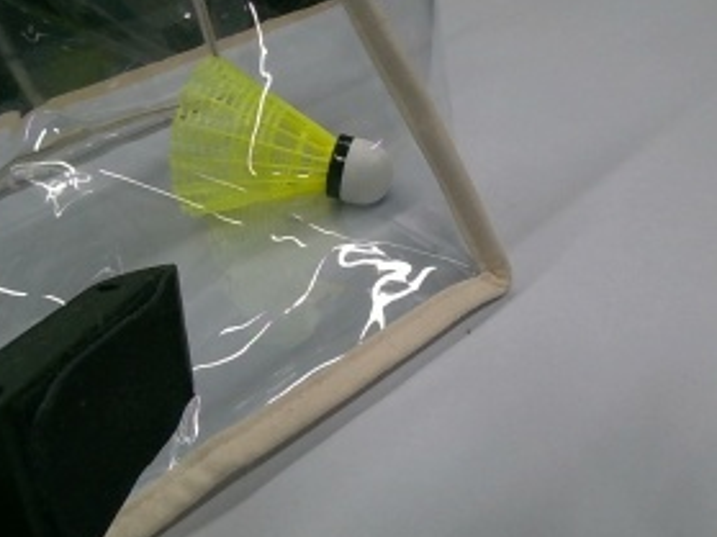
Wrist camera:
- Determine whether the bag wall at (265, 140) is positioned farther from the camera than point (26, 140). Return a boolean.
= false
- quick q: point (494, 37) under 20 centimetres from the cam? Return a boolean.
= false
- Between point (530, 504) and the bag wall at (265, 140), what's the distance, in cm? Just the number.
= 16.2
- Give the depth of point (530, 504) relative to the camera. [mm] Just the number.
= 126
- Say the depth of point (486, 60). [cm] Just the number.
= 33.6
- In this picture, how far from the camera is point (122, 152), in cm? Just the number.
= 31.4
